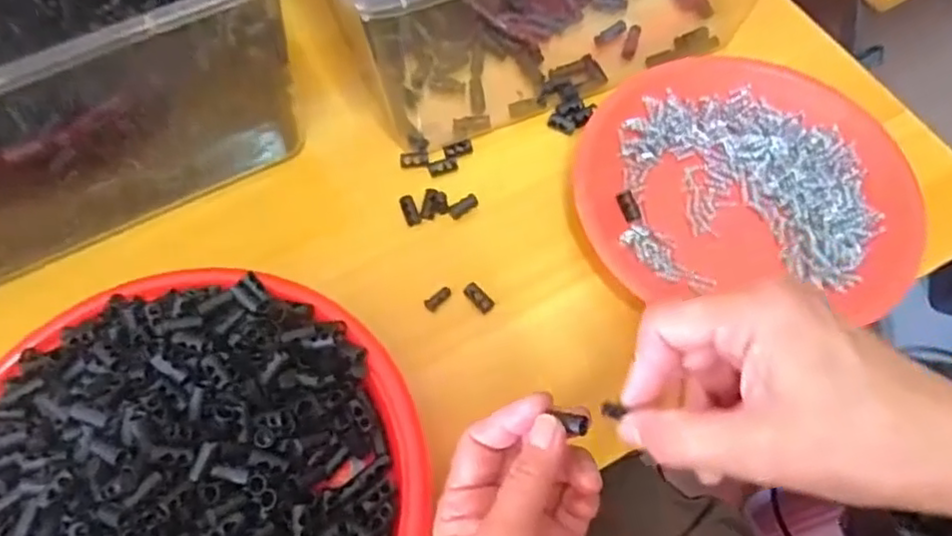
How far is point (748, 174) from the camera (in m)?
0.393
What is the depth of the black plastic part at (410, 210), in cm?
41.4
